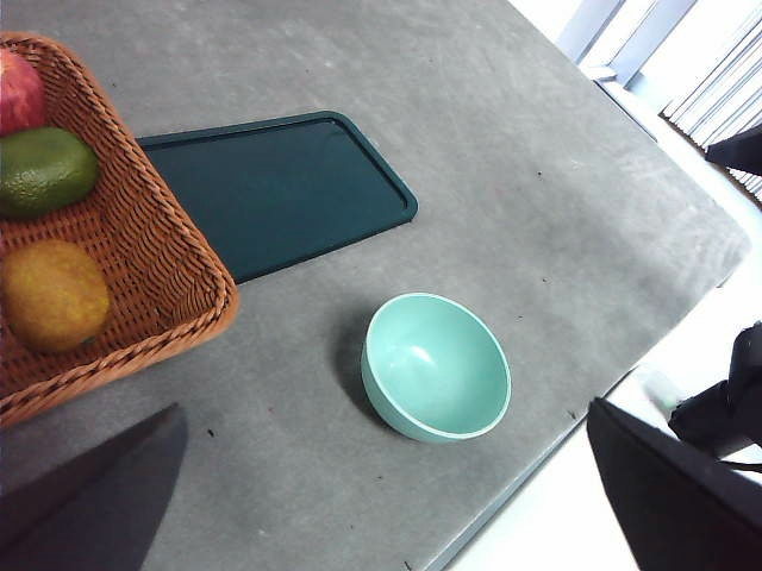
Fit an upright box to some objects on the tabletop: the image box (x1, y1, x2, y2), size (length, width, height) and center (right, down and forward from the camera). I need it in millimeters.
- mint green bowl: [362, 293, 511, 441], [118, 117, 51], [35, 71, 425] mm

